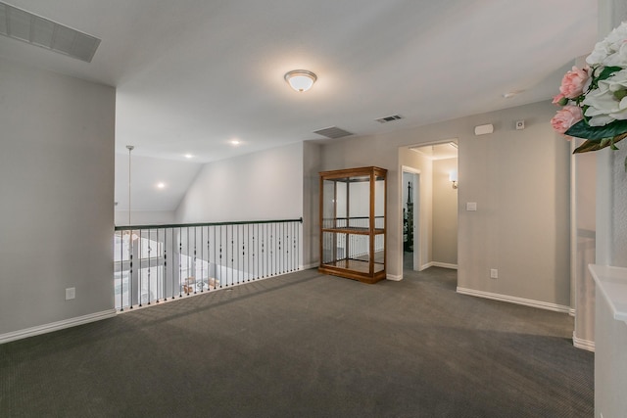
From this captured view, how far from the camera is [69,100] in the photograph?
2756mm

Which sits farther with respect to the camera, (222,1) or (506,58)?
(506,58)

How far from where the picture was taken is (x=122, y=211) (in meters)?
8.41

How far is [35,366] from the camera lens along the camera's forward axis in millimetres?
2039

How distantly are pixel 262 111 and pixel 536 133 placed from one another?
3.67 meters

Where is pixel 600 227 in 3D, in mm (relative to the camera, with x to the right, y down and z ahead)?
(1242, 81, 1125)

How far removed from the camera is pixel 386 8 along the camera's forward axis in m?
1.81

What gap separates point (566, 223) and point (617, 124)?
3.22 metres

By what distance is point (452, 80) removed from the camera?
2.82 metres

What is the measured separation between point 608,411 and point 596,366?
33 cm

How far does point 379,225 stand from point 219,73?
345 centimetres

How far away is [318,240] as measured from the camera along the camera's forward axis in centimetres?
555

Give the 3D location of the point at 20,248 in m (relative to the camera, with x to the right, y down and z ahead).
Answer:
(-2.81, 0.38, 2.48)

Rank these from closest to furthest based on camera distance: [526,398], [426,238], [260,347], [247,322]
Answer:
[526,398]
[260,347]
[247,322]
[426,238]

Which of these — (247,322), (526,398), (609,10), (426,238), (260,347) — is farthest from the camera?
(426,238)

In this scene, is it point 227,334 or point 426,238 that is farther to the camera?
point 426,238

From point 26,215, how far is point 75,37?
5.70ft

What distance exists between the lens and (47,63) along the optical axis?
8.23 feet

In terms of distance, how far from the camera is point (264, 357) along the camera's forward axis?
7.15ft

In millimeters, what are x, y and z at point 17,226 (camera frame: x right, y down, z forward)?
(-2825, 168, 2475)

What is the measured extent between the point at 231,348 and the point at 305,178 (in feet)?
11.9

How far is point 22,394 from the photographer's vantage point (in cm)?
173

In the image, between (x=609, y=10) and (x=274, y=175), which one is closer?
(x=609, y=10)
